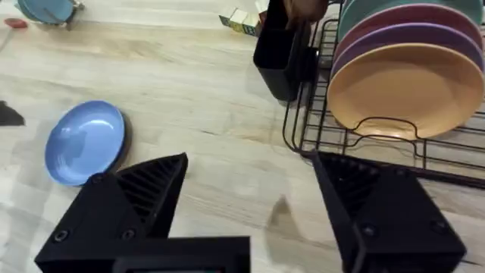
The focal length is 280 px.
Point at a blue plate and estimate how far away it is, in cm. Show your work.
Location: (86, 142)
Endpoints: (45, 163), (124, 121)
Span in pixels = √((124 - 45)² + (163 - 121)²) = 89 px
Actual span ≈ 18.2 cm
Depth = focal length · actual span / span in pixels = 280 · 18.2 / 89 = 57.3 cm
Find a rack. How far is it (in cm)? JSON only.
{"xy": [394, 144], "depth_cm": 42.8}
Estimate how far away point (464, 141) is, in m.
0.407
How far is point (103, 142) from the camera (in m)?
0.556
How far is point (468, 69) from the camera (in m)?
0.301
